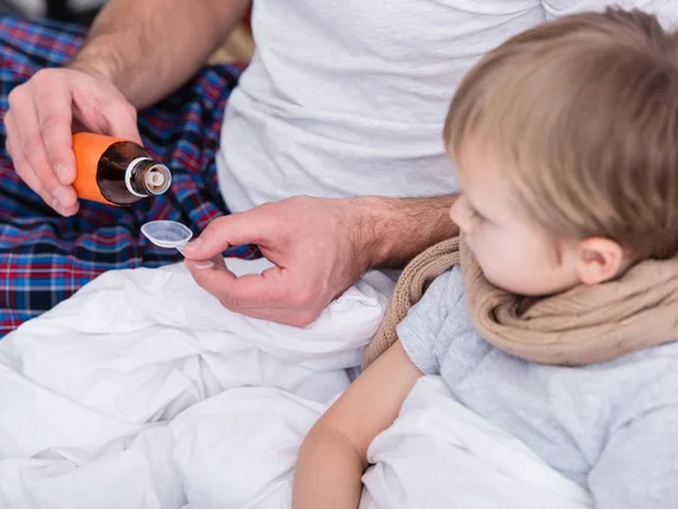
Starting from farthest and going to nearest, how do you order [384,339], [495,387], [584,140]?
[384,339], [495,387], [584,140]

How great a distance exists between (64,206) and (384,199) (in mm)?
434

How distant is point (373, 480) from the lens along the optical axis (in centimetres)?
90

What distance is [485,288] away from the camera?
853mm

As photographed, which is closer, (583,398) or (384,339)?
(583,398)

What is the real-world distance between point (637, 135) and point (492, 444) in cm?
34

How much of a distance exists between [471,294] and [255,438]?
319 mm

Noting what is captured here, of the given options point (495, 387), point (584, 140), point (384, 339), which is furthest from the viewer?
point (384, 339)

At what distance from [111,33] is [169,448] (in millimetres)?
753

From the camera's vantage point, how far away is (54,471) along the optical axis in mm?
1003

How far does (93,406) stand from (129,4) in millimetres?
769

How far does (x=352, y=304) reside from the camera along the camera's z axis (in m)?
1.06

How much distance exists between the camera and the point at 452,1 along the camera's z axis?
3.55 feet

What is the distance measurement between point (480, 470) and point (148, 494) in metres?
0.41

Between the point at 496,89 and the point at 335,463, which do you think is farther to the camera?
the point at 335,463

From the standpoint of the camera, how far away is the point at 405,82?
1159 millimetres

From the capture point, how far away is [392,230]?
3.71 feet

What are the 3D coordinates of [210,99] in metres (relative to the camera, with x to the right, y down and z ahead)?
(-0.23, -0.28, 1.50)

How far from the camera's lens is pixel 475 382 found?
87 cm

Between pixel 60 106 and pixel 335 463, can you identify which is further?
pixel 60 106

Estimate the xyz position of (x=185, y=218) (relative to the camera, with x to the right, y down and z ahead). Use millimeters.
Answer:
(-242, -57, 1294)

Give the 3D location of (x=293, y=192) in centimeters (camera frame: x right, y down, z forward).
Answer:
(-7, -9, 124)

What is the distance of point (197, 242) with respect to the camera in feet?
3.17
